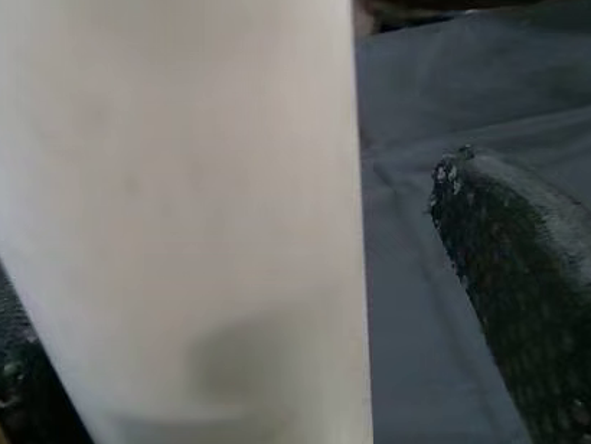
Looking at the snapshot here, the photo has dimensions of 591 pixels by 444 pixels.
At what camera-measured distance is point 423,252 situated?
0.306 m

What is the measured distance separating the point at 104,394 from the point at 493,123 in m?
0.376

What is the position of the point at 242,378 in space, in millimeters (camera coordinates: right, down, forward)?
(-6, 16, 62)

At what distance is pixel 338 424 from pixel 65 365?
0.118ft

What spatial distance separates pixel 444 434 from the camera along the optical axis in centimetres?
22.8

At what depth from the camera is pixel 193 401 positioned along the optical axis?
0.062 metres

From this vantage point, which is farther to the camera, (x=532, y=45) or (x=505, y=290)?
(x=532, y=45)

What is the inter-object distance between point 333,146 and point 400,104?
38.4 centimetres

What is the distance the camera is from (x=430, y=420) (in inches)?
9.14

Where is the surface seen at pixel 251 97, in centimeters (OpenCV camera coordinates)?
(-0.4, -1.2, 5.4)

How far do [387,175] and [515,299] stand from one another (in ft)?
0.956

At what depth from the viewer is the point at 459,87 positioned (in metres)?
0.440

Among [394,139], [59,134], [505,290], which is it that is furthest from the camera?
[394,139]

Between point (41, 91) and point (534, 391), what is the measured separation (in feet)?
0.216

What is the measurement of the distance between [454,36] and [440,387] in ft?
1.181

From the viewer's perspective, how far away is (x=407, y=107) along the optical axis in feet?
1.395

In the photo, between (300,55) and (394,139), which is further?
(394,139)

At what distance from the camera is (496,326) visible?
82 mm

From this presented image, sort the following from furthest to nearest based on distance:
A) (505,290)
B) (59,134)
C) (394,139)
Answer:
(394,139) > (505,290) > (59,134)

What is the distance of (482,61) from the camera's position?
46.8 centimetres

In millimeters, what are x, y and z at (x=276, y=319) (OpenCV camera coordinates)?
(-2, 10, 61)

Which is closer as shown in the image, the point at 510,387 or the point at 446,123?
the point at 510,387

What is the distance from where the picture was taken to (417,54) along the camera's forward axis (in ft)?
1.619
